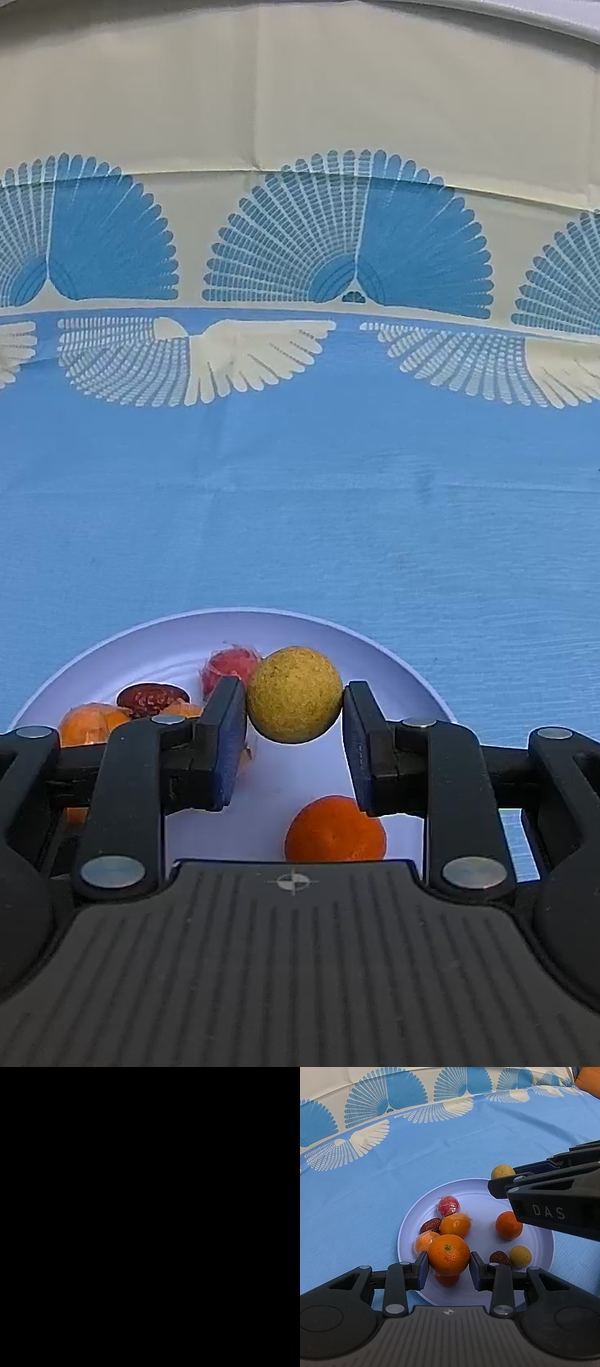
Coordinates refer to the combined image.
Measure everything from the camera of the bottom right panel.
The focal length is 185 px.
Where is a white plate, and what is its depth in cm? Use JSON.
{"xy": [542, 1243], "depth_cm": 21.8}
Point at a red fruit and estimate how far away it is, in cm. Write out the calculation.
Position in the image: (449, 1206)
Edges: (437, 1209), (458, 1201)
Span in the image = sqrt((458 - 437)^2 + (1209 - 1201)^2) = 22 px
True span: about 3.1 cm
Distance = focal length * true span / span in the image = 185 * 3.1 / 22 = 26.1 cm
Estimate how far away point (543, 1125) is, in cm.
42.7
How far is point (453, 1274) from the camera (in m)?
0.139
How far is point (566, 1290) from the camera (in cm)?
6.4
